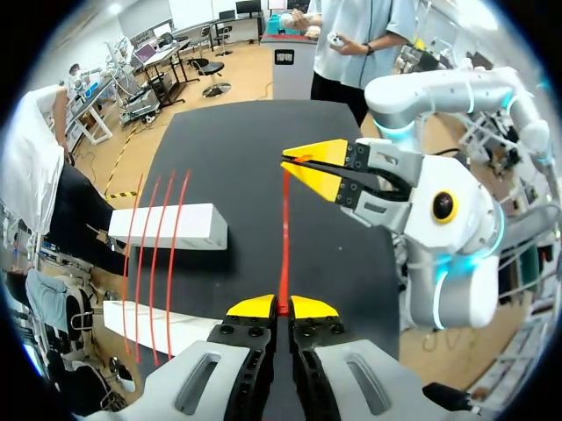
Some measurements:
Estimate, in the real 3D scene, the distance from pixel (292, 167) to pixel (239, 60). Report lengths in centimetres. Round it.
about 347 cm
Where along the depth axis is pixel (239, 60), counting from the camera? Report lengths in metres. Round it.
about 2.25 m
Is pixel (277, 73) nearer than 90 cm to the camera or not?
no
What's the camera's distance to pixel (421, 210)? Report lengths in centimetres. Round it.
about 13 cm
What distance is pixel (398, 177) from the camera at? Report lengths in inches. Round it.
about 6 in
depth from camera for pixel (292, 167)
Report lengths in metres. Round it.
about 0.13 m
